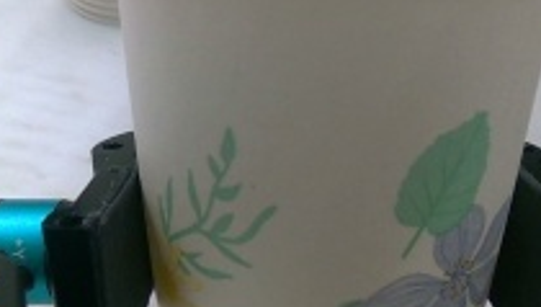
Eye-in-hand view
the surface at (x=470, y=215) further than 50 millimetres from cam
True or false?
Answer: true
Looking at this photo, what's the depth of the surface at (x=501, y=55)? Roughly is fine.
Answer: 65 millimetres
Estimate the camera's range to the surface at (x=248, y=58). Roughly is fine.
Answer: 63 millimetres
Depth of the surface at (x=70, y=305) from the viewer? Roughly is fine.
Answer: 76 millimetres
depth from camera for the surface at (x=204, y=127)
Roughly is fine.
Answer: 69 millimetres
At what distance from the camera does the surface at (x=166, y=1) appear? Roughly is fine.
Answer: 65 millimetres
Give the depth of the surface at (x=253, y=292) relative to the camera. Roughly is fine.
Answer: 76 millimetres
